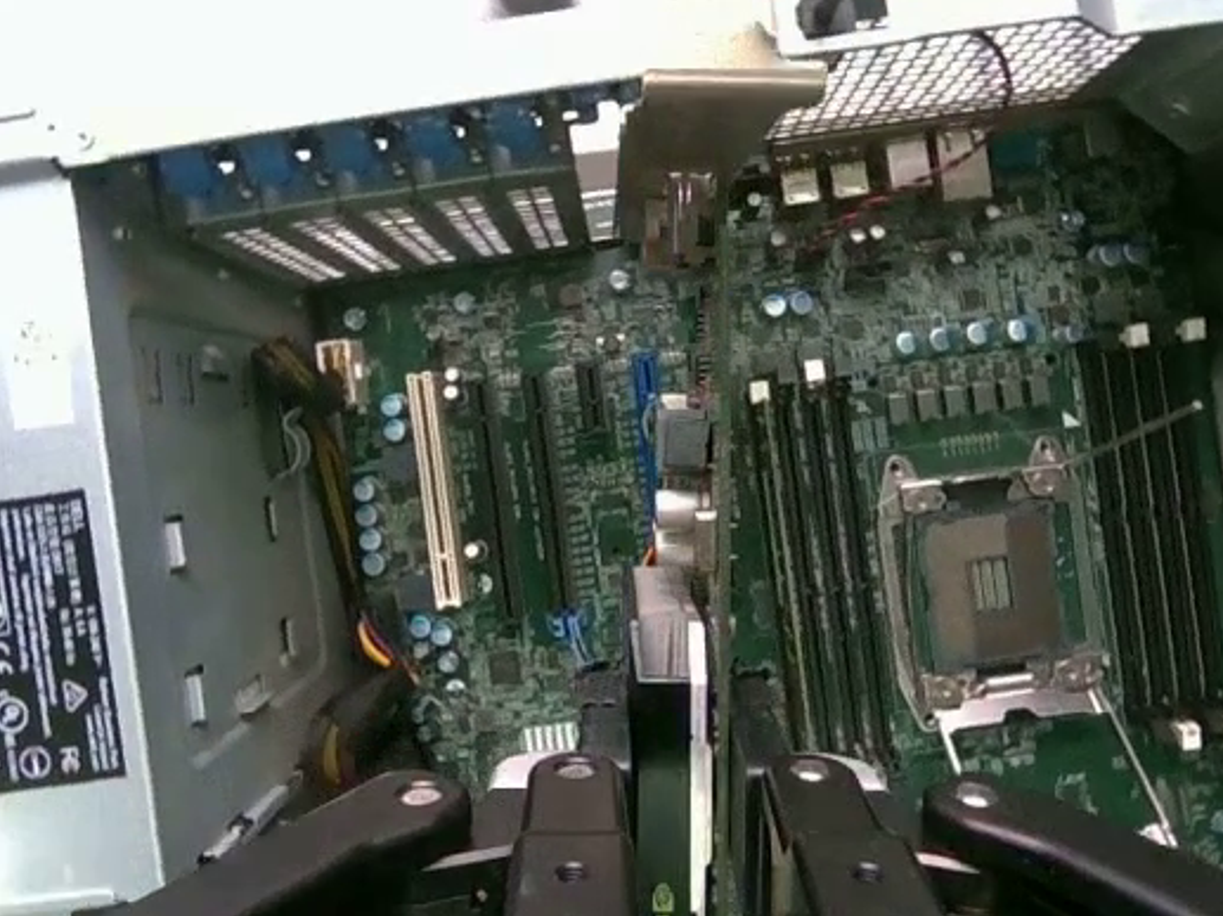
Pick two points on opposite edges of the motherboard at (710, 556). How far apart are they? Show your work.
True size ≈ 31.6 cm
Endpoints: (374, 605), (1221, 484)
Size in the image = √((1221 - 374)² + (605 - 484)²) = 856 px
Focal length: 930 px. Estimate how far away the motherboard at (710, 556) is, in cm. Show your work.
Depth = focal length · true size / size in the image = 930 · 31.6 / 856 = 34.3 cm
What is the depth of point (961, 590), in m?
0.34
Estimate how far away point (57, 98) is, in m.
0.20
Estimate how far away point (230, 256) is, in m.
0.28
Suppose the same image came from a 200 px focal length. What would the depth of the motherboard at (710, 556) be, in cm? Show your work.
Depth = focal length · true size / size in the image = 200 · 31.6 / 856 = 7.4 cm
